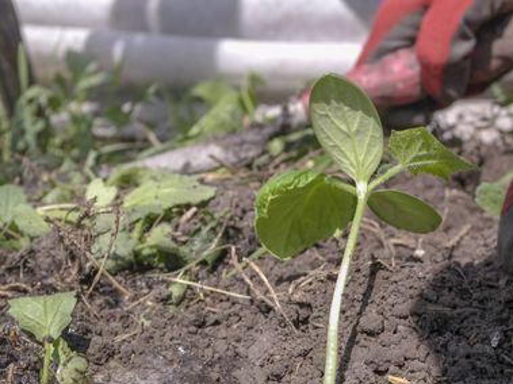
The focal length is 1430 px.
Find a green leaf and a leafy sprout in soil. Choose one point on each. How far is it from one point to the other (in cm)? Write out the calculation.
Green leaf: pixel (347, 126), depth ≈ 51.2 cm
Leafy sprout in soil: pixel (341, 199), depth ≈ 52.3 cm
Gap across the image ≈ 2.6 cm
Depth gap = 52.3 - 51.2 = 1.1 cm
Distance = sqrt(gap across the image^2 + depth gap^2) = sqrt(2.6^2 + 1.1^2) = 2.8 cm
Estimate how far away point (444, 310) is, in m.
0.538
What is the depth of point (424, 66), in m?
0.662
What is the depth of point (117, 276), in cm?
58.0
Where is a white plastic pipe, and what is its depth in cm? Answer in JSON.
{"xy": [191, 56], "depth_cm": 82.4}
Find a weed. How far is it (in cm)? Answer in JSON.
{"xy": [54, 348], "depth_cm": 51.9}
